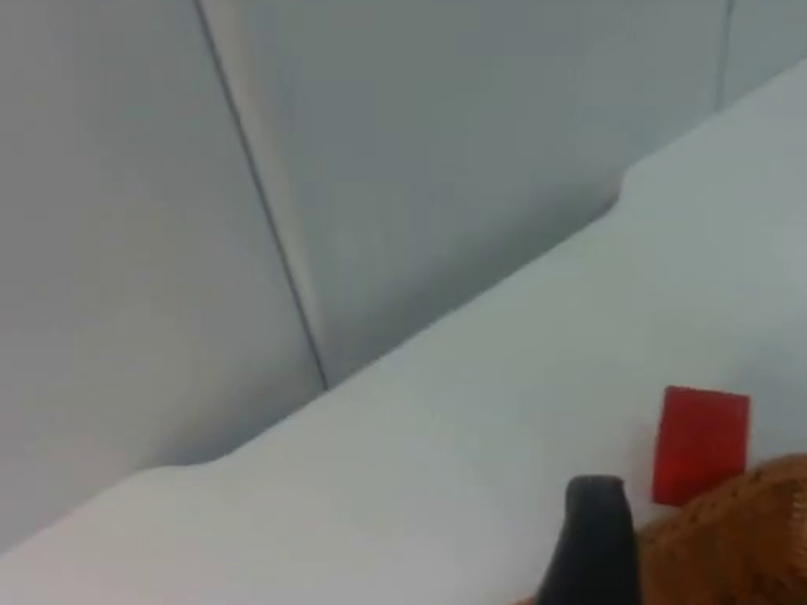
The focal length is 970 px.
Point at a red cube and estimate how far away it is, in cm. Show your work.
Pixel: (703, 423)
Edges: (656, 443), (746, 455)
Span in pixels = √((746 − 656)² + (455 − 443)²) = 91 px
Physical span ≈ 4.7 cm
Distance = focal length × physical span / span in pixels = 970 × 4.7 / 91 = 50.1 cm
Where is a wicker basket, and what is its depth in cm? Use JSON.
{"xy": [798, 534], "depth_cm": 50.2}
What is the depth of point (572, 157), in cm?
73.0
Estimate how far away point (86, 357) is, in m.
0.54
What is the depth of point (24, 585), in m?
0.56
